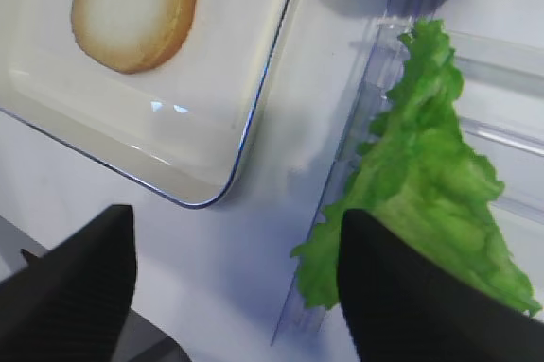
Query: How far should the hand move laterally to line up with the lettuce? Reply in plain English.
Result: The sideways correction needed to align the end effector with the lettuce is 0.058 m right.
Query: How far forward until the jaws are level with the lettuce? Reply in plain English.
Result: Counting only the direction the gripper points, the lettuce is ahead of the jaw tips by 0.030 m.
